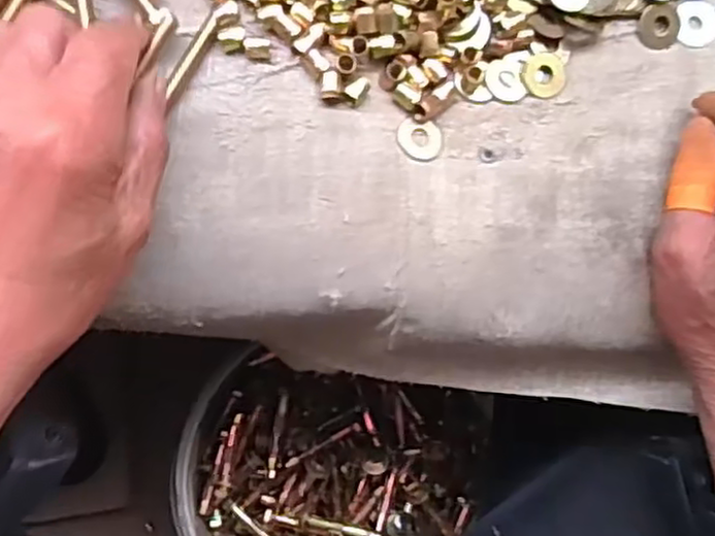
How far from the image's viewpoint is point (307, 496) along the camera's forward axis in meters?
0.60

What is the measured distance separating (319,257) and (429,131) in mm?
77

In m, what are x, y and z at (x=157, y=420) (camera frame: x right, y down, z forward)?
(-0.213, 0.162, 0.781)

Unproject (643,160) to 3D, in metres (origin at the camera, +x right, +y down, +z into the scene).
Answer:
(0.133, -0.050, 0.342)

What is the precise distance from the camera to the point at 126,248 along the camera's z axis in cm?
25.4

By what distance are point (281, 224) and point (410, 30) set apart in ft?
0.35

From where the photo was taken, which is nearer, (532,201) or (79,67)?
(79,67)

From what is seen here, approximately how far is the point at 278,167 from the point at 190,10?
0.08m

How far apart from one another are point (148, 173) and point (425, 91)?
0.443 feet

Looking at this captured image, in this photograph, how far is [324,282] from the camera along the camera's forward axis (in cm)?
32.5

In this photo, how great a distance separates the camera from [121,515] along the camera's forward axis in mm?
747

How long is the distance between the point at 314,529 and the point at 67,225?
1.401ft

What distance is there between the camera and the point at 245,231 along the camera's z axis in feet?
1.04

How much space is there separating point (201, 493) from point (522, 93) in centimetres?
41.3

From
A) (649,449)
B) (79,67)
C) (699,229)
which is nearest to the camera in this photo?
(79,67)

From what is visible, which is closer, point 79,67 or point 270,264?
point 79,67

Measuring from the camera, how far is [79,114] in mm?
222

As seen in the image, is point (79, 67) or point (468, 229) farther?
point (468, 229)

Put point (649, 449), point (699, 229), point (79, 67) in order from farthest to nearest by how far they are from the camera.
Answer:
point (649, 449)
point (699, 229)
point (79, 67)

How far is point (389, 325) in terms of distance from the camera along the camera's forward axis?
0.34m

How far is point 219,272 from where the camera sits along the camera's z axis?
1.054 feet

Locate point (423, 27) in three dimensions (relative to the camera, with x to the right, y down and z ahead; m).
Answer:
(0.030, -0.109, 0.332)

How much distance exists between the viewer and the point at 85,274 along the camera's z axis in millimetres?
240
